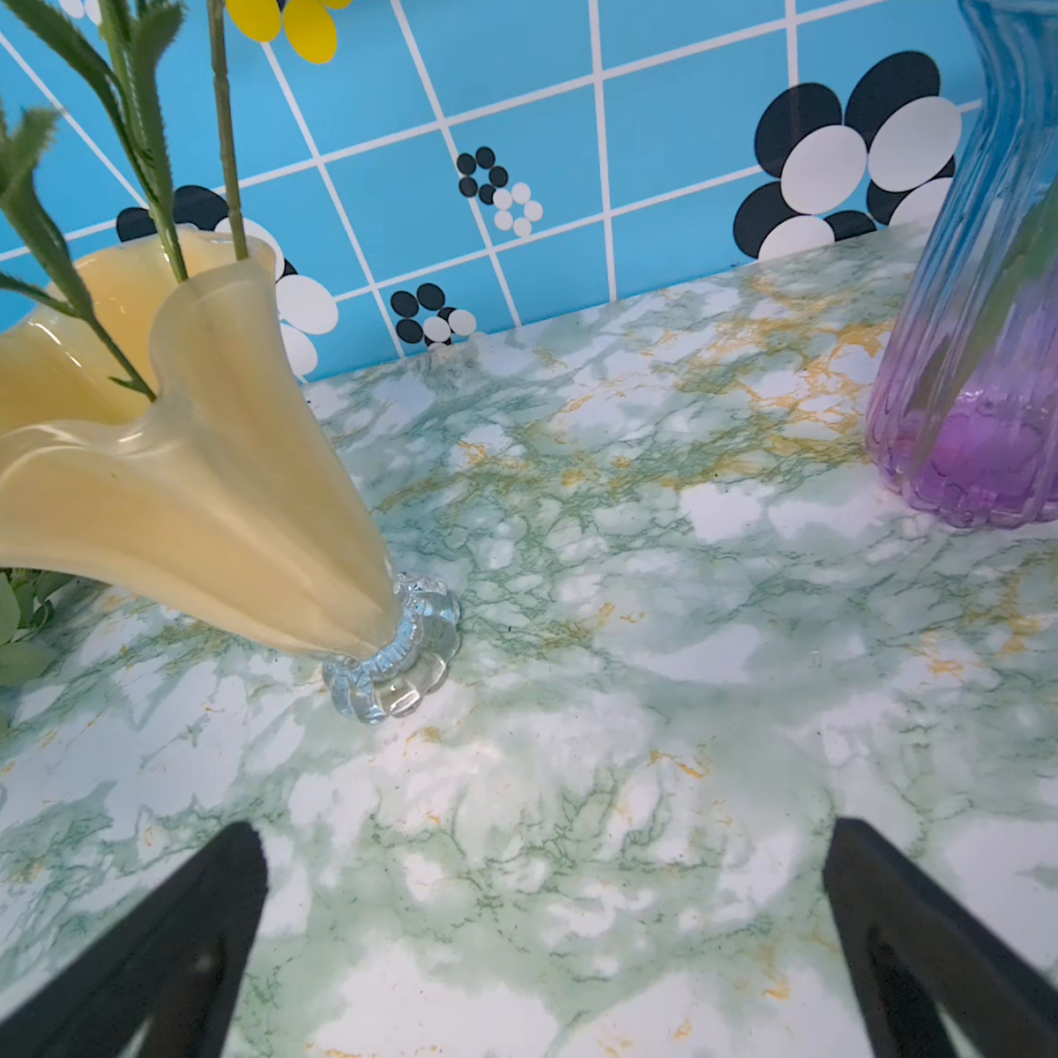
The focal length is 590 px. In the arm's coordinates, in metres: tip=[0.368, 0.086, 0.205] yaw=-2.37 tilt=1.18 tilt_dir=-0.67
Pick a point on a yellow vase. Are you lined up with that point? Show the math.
Yellow vase: at (193, 497)
Where the gripper would land if lowered straight down: (677, 973)
Error right in the image ≈ -0.120 m
Error up in the image ≈ 0.107 m
Image right, in the arm's axes = (cos(yaw), sin(yaw)) = (cos(-2.37), sin(-2.37)) = (-0.717, -0.697)
Image up, in the arm's axes = (-sin(yaw), cos(yaw)) = (0.697, -0.717)
Move = error right × image right + error up × image up = -0.120 × (-0.717, -0.697) + 0.107 × (0.697, -0.717) = (0.161, 0.007) m
Goal = tip + move = (0.368, 0.086) + (0.161, 0.007) = (0.529, 0.093) m
Length of the move = √(0.161² + 0.007²) = 0.161 m
Lined up (within 0.02 m)? 0.161 ≥ 0.02, so no
